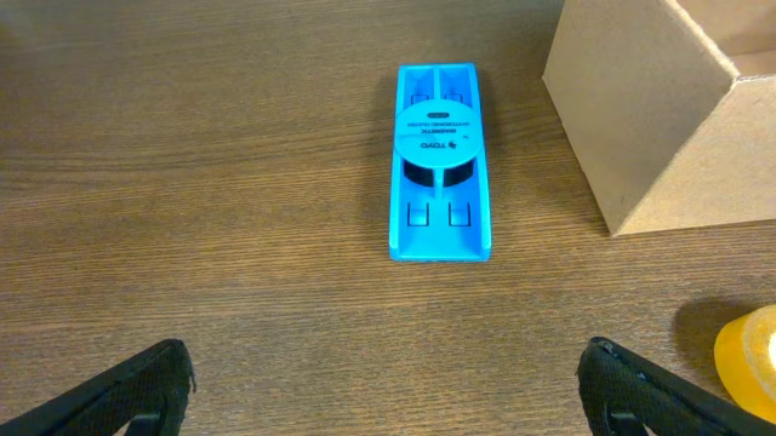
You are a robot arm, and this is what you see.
The tape roll near column 745, row 346: how far in front of the fingers, along the direction the hand points? Give it in centimetres. Number only.
5.1
Side offset from my fingertips to the tape roll near column 745, row 346? Give it in centimetres. Number only. Use signs: + is right.
+14.8
